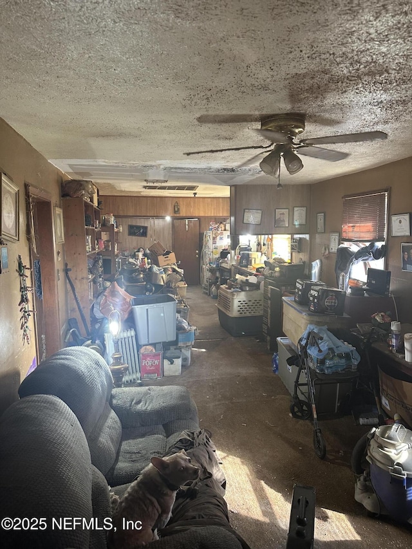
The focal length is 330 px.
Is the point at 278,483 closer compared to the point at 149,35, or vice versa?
the point at 149,35

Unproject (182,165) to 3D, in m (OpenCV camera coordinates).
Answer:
(-0.26, -1.21, 3.70)

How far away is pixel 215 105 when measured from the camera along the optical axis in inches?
72.3

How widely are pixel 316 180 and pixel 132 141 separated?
3.04m

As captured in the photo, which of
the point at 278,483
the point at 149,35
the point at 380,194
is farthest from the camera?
the point at 380,194

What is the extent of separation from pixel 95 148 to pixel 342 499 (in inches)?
128

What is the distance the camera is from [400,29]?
1099mm

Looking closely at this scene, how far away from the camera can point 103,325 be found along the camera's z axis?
13.1 feet

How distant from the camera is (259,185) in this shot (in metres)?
5.12

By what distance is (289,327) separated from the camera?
3818 millimetres

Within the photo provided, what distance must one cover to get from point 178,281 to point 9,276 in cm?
481

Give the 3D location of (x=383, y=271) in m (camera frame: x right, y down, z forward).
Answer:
(1.79, -0.03, 3.38)

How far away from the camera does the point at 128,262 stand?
6844 millimetres

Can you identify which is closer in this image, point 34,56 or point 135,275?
point 34,56

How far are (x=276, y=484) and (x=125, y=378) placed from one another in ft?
6.98

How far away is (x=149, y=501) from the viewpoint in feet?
5.08

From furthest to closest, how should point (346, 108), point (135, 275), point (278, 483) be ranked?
point (135, 275), point (278, 483), point (346, 108)

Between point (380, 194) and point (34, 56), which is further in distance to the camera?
point (380, 194)

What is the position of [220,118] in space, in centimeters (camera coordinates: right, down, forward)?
(9, -96, 206)

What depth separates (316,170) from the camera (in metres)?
3.90

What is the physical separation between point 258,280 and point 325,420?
2.64 m

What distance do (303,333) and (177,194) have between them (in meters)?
5.86

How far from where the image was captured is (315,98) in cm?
173
